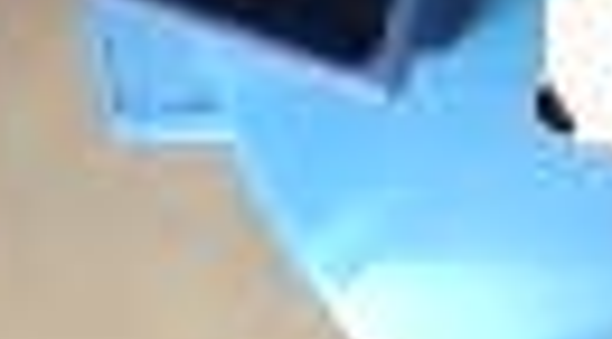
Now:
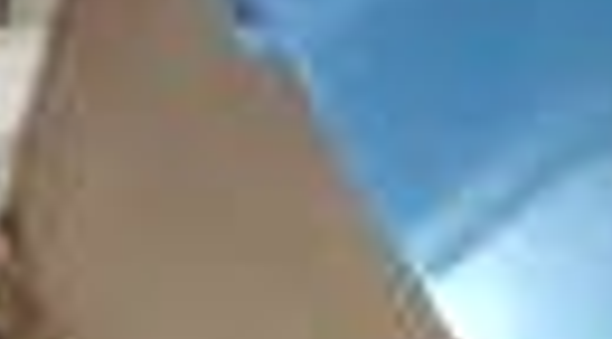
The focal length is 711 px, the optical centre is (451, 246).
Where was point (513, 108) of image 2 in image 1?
[366, 174]
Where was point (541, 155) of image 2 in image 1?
[379, 196]
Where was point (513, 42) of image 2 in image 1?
[367, 142]
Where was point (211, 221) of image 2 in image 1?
[36, 298]
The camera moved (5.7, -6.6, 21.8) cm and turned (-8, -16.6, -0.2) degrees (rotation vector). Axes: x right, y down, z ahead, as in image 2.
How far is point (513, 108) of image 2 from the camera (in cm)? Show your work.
Match in image 1: (366, 174)
Lens distortion: small
Corrected for the turn = (366, 174) rotated by (8, 16.6, 0.2) degrees = (575, 70)
Parallax in x = 575 − 513 = 62 px
Pixels from centre = 575 − 451 = 124 px
Depth = (focal length × move right − pixels from centre × move ahead) ÷ parallax = (711 × 5.7 − 124 × 21.8) ÷ 62 = (4052.7 − 2703.2) ÷ 62 = 1349.5 ÷ 62 = 21.8 cm
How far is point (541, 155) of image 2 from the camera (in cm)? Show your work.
Match in image 1: (379, 196)
Lens distortion: small
Corrected for the turn = (379, 196) rotated by (8, 16.6, 0.2) degrees = (588, 93)
Parallax in y = 93 − 155 = -62 px
Pixels from centre = 93 − 246 = -153 px
Depth = (focal length × move down − pixels from centre × move ahead) ÷ parallax = (711 × (-6.6) − (-153) × 21.8) ÷ (-62) = (-4692.6 − (-3335.4)) ÷ (-62) = -1357.2 ÷ (-62) = 21.9 cm
